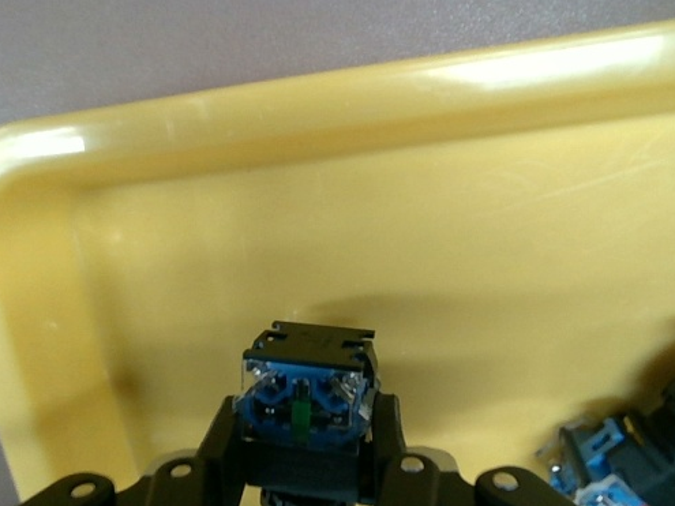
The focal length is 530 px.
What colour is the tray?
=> Yellow
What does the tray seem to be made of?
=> Plastic
What's the distance between pixel 657,390 and pixel 314,135 in inches?
=> 5.5
Is pixel 657,390 further away from the camera than pixel 314,135?
=> Yes
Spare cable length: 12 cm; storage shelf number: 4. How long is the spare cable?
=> 12 cm
What's the z-distance of the dark-bodied switch located at 308,396 from the camera in inches?
=> 5.4
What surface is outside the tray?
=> A plain grey surface
